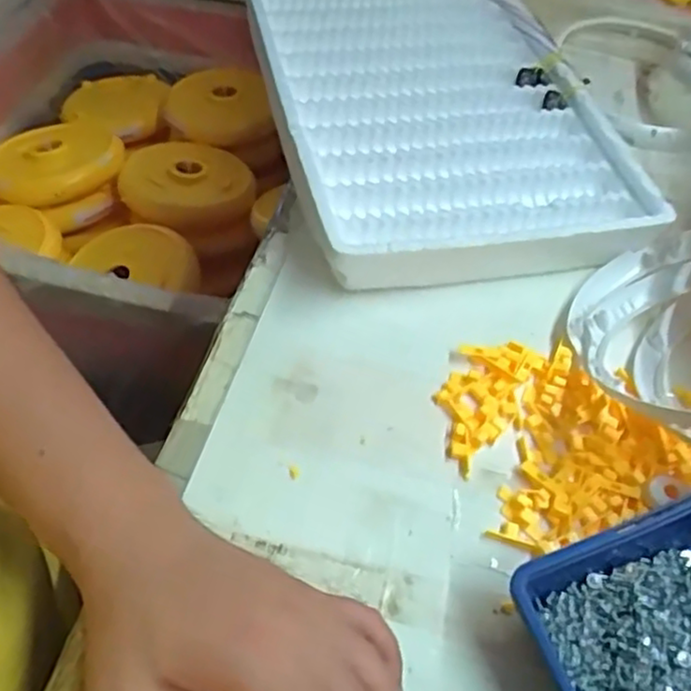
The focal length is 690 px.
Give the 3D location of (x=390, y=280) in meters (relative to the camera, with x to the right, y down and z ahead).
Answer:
(0.029, -0.042, 0.443)

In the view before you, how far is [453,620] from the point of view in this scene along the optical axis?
0.345 metres

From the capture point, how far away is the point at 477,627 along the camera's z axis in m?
0.345

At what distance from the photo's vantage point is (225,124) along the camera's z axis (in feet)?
3.596

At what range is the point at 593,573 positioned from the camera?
0.335 m

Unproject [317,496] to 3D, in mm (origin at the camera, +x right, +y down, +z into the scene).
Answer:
(-15, 81, 376)

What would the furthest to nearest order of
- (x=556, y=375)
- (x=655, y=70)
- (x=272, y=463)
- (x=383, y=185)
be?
(x=655, y=70), (x=383, y=185), (x=556, y=375), (x=272, y=463)

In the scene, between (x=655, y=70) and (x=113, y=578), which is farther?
(x=655, y=70)

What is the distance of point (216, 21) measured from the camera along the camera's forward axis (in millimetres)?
1068

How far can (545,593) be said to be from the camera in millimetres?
332

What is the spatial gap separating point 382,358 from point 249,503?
121 millimetres

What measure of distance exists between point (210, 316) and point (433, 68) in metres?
0.291

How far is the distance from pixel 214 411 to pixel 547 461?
7.65 inches

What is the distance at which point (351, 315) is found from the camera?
0.447 metres

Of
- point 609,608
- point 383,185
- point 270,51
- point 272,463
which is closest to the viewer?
point 609,608

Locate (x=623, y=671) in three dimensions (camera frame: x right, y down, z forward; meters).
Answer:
(0.126, 0.148, 0.321)

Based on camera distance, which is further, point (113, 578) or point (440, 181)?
point (440, 181)

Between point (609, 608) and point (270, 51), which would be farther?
point (270, 51)

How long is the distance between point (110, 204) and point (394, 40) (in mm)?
527

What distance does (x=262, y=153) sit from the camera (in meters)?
1.032

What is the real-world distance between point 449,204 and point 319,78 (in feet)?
0.563

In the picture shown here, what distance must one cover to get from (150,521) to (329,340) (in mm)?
166

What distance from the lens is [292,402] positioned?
1.322 feet
